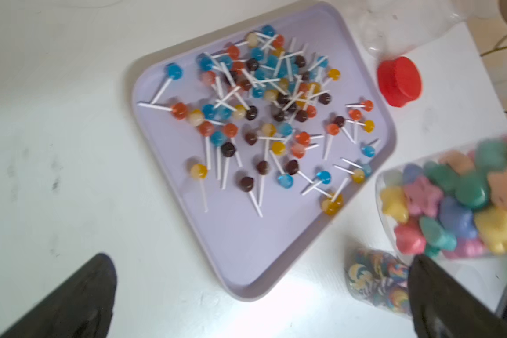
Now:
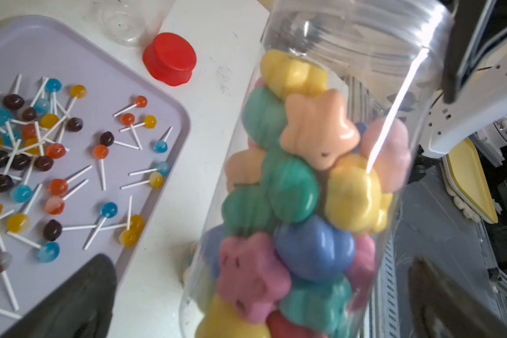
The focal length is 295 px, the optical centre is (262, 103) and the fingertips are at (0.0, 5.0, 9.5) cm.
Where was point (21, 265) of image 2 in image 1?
[270, 178]
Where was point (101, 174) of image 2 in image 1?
[327, 146]
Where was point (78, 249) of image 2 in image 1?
[298, 192]
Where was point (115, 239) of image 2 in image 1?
[319, 201]
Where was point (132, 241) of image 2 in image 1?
[330, 212]
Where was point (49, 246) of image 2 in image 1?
[289, 177]
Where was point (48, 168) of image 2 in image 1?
[302, 121]
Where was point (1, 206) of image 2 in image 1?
[274, 131]
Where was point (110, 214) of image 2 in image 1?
[325, 181]
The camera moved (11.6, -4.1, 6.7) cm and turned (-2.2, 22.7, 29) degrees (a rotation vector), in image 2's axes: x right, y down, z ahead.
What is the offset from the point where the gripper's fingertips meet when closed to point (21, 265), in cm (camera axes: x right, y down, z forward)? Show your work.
In image 1: (270, 178)
Lens distortion: small
With the camera's turn undone = (270, 178) rotated by (2.2, -22.7, -29) degrees = (189, 186)
Parallax in x = 189 - 21 = 168 px
Pixels from centre = 189 - 262 = -73 px
Depth = (focal length * move right - pixels from centre * move ahead) / parallax = (295 * 11.6 - (-73) * 6.7) / 168 = (3422 - (-489.1)) / 168 = 3911.1 / 168 = 23.3 cm
Right of the camera: about -19.1 cm
Down from the camera: about 12.0 cm
From the fingertips = (right, down, depth) - fingertips = (-19.1, 12.0, 23.3) - (0.0, 5.0, 9.5) = (-19.1, 7.0, 13.8) cm
Between the fingers? no
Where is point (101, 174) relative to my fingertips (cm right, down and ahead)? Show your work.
In image 1: (327, 146)
Lens distortion: small
With the camera's turn undone = (327, 146) rotated by (2.2, -22.7, -29) degrees = (223, 127)
Parallax in x = 223 - 101 = 122 px
Pixels from centre = 223 - 262 = -39 px
Depth = (focal length * move right - pixels from centre * move ahead) / parallax = (295 * 11.6 - (-39) * 6.7) / 122 = (3422 - (-261.3)) / 122 = 3683.3 / 122 = 30.2 cm
Right of the camera: about -16.5 cm
Down from the camera: about 6.8 cm
From the fingertips = (right, down, depth) - fingertips = (-16.5, 6.8, 30.2) - (0.0, 5.0, 9.5) = (-16.5, 1.8, 20.7) cm
Between the fingers? no
